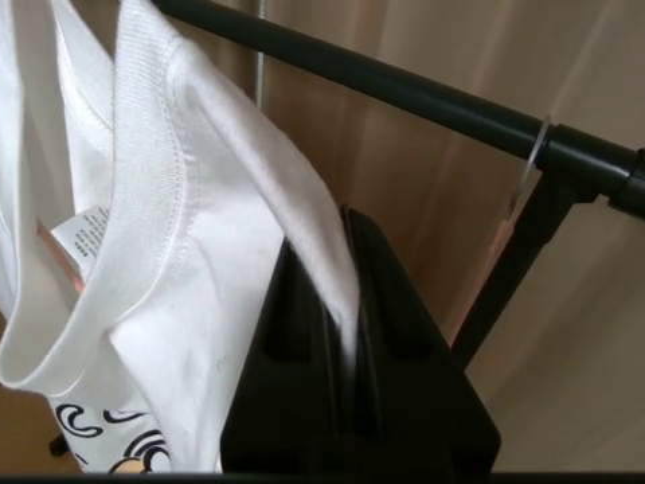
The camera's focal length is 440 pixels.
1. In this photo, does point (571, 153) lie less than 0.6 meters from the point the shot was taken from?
yep
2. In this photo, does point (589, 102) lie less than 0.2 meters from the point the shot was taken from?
nope
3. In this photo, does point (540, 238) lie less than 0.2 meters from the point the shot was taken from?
nope
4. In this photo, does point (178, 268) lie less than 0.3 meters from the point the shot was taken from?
yep
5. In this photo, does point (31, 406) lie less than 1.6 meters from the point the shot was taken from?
yep
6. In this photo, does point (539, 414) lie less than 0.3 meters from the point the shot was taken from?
nope
